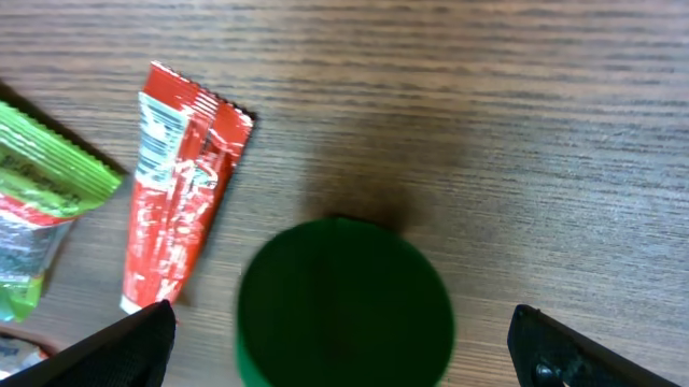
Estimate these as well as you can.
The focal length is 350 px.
the barcode at pixel (164, 123), width
I need it in centimetres.
Around 1.3 centimeters
If I'm looking through this camera, how far away is the green packet at pixel (58, 182) in centimetres?
Around 12.9 centimeters
Distance of the barcode at pixel (164, 123) from the lens in centimetres?
Around 11.0 centimeters
